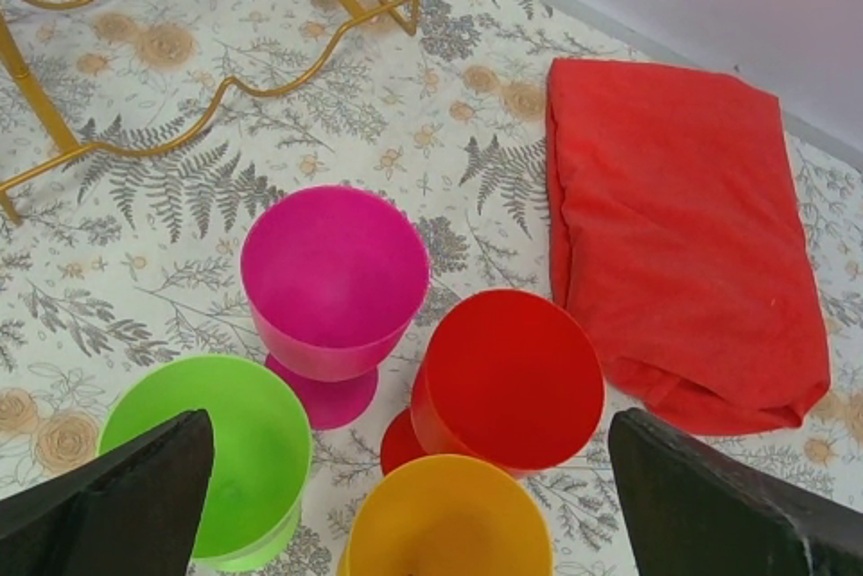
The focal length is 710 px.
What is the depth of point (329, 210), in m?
0.34
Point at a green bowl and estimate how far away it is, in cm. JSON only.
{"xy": [262, 438], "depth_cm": 33.0}
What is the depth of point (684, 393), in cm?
48.5
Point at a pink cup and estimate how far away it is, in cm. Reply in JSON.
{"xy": [334, 264], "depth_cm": 37.5}
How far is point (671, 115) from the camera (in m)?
0.56
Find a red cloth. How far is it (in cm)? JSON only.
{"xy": [679, 259], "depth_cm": 50.2}
